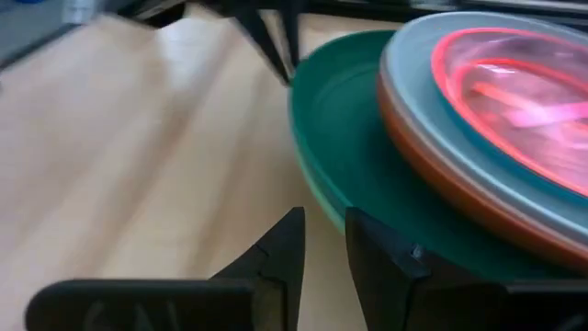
the hot pink plate at (514, 92) gripper-relative location:
118 millimetres to the right / 37 millimetres up / 81 millimetres forward.
